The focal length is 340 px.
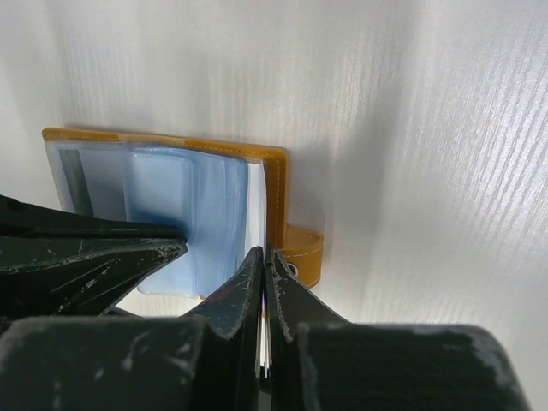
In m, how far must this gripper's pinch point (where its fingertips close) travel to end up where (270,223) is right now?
0.02

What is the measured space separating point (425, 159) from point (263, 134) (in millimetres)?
73

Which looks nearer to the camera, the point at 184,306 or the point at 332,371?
the point at 332,371

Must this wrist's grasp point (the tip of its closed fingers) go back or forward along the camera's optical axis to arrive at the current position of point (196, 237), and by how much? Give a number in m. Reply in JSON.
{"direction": "forward", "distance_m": 0.039}

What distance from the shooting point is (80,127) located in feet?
0.68

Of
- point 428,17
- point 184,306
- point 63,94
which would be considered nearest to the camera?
point 428,17

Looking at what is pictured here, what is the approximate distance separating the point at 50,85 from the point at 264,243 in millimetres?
165

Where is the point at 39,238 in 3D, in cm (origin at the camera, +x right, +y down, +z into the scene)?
(-10.5, 1.4, 14.9)

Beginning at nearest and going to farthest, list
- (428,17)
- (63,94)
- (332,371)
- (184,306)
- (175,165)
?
(332,371), (428,17), (175,165), (63,94), (184,306)

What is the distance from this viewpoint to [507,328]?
0.15 metres

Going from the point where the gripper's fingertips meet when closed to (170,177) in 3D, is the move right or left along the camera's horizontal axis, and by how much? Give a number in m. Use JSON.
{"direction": "left", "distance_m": 0.051}

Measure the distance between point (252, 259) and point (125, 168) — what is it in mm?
103

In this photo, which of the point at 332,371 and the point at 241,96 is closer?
the point at 332,371

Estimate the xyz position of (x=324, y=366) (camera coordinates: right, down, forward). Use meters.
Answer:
(0.005, 0.015, 0.031)

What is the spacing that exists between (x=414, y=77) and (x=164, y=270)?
16.8cm

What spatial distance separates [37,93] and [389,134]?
21.5 centimetres

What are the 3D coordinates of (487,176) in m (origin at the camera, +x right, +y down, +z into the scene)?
(0.084, -0.012, 0.131)

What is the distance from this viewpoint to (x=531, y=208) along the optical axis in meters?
0.13

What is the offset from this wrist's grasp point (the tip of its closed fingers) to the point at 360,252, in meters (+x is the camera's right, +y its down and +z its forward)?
(0.046, 0.001, 0.016)

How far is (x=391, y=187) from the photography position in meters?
0.15

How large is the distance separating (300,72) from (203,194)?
0.08 metres

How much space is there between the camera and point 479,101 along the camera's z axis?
12.3 centimetres

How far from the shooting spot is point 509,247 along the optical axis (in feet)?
0.45

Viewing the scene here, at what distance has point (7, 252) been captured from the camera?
136 millimetres

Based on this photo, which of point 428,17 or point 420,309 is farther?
point 420,309

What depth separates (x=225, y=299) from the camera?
88mm

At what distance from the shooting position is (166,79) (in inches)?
6.71
